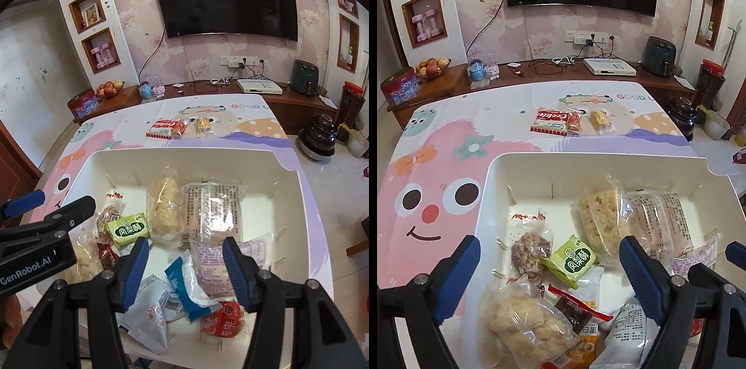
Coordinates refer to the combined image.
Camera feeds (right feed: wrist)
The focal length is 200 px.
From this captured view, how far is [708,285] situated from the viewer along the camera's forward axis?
9.6 cm

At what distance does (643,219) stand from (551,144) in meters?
0.208

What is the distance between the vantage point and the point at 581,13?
1060 millimetres

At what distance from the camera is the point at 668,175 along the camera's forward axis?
9.91 inches

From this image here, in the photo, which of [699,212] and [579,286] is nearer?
[579,286]

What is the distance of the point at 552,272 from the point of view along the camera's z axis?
20.7 cm

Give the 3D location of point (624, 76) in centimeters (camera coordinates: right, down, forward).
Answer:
(44.3, -74.3, 120.6)

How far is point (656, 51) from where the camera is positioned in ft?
3.768

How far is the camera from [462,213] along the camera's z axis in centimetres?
27.3

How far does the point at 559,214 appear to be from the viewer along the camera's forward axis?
27.4 centimetres

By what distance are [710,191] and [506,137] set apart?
1.199 ft

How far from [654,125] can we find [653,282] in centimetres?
40.9

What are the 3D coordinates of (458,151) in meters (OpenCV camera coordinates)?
(-0.194, -0.063, 0.345)

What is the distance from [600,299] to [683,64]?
1959mm

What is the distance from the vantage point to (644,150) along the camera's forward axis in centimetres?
35.6

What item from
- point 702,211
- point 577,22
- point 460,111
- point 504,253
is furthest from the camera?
point 577,22

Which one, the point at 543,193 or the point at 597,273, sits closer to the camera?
the point at 597,273
